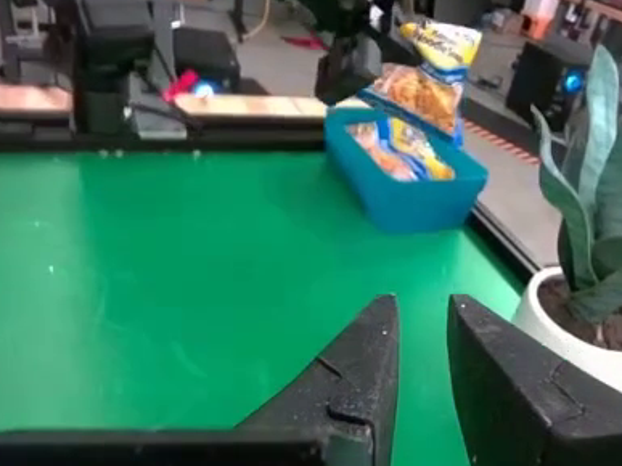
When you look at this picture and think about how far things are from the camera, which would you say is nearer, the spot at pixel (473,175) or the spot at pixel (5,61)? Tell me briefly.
The spot at pixel (473,175), by the look of it.
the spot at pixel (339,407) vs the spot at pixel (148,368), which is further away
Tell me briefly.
The spot at pixel (148,368).
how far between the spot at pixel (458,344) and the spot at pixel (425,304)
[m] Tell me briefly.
About 0.362 metres, straight-line.
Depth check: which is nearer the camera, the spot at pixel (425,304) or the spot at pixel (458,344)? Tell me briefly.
The spot at pixel (458,344) is closer.
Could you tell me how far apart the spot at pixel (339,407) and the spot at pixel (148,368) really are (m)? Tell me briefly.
Estimated: 0.324 metres.
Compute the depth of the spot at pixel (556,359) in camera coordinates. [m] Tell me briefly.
I'd say 0.072 metres.
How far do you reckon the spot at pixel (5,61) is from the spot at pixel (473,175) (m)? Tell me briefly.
~2.537 metres
